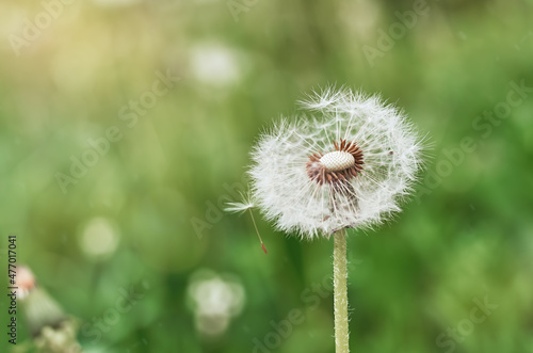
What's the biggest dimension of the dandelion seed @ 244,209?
around 15 millimetres
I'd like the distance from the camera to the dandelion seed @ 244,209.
The dandelion seed @ 244,209 sits about 239 millimetres away.
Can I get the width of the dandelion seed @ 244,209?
Somewhere near 7 millimetres.
